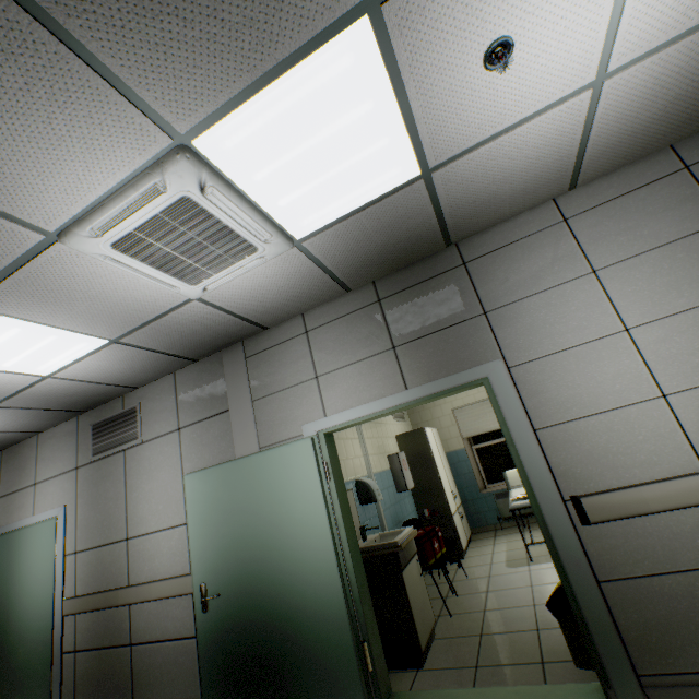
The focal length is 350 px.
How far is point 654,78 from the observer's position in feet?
6.55

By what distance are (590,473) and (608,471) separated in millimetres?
109

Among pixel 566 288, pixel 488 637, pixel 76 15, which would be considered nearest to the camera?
pixel 76 15

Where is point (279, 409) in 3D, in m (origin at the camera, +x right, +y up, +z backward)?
(-0.70, -0.60, -3.49)

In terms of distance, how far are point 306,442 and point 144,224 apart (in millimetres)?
2100

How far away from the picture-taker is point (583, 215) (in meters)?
2.73

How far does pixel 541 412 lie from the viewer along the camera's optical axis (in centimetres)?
256

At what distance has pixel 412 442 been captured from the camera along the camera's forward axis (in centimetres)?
625

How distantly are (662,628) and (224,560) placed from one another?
125 inches

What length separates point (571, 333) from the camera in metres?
2.59

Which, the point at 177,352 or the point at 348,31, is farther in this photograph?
the point at 177,352

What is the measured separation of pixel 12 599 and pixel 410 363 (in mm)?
5980

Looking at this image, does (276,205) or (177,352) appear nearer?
(276,205)

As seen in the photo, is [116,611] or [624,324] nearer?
[624,324]

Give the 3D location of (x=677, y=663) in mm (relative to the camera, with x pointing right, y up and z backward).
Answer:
(1895, -1813, -2018)

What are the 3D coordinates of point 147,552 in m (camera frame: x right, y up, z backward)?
(-2.19, -2.20, -3.79)

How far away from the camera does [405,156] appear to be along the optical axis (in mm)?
2076

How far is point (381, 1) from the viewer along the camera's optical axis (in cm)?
137

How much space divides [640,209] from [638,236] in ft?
0.72

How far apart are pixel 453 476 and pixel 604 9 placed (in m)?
7.18

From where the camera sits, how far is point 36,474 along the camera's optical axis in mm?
4902

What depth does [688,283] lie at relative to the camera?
2.37m

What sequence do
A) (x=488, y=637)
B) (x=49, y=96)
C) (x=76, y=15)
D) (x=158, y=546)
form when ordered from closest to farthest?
(x=76, y=15), (x=49, y=96), (x=488, y=637), (x=158, y=546)
